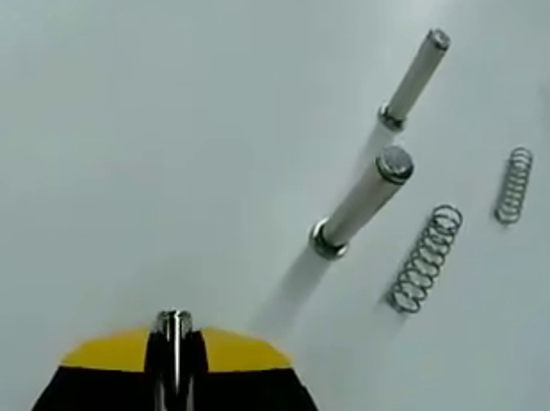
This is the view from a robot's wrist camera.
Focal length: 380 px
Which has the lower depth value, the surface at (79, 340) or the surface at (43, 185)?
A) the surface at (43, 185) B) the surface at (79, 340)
B
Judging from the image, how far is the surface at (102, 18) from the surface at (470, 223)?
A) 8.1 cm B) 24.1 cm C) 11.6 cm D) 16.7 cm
B
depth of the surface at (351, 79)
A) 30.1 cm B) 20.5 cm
B
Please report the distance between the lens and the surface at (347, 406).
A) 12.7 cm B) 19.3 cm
A
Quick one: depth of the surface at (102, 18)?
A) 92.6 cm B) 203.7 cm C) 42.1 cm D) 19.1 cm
D
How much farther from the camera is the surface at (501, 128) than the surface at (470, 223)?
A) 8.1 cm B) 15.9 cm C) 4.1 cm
C
